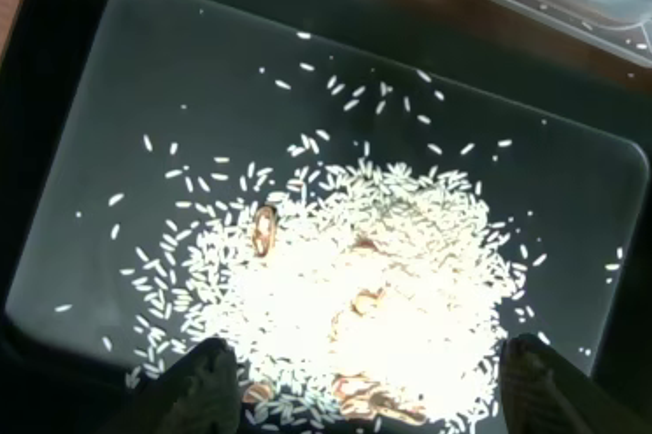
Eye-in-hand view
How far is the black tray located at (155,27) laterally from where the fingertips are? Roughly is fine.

Looks like 9 cm left.

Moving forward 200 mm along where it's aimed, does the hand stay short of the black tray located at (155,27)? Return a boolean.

False

